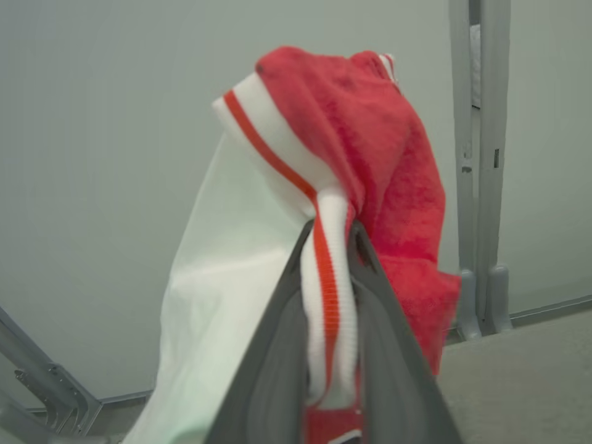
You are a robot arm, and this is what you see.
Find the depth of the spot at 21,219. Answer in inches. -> Close to 23 inches.
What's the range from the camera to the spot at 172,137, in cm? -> Maybe 50 centimetres.
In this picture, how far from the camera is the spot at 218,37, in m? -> 0.43 metres, roughly.
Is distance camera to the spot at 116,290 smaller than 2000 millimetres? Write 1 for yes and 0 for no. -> 1
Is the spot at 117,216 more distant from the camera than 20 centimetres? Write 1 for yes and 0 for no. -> 1
